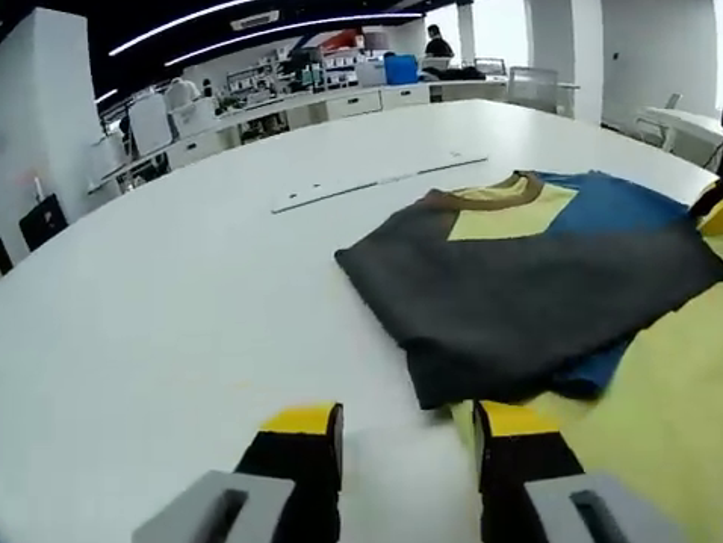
Does the thin white strip located at x=375, y=185 appear deeper in the image than the large white table located at x=133, y=309?
Answer: Yes
Going by depth from the camera, is the point at x=589, y=466 the nearer one relative to the folded garment located at x=542, y=286?
Answer: Yes
Is the point at x=639, y=328 or is the point at x=394, y=65 the farther one from the camera?
Answer: The point at x=394, y=65 is farther.
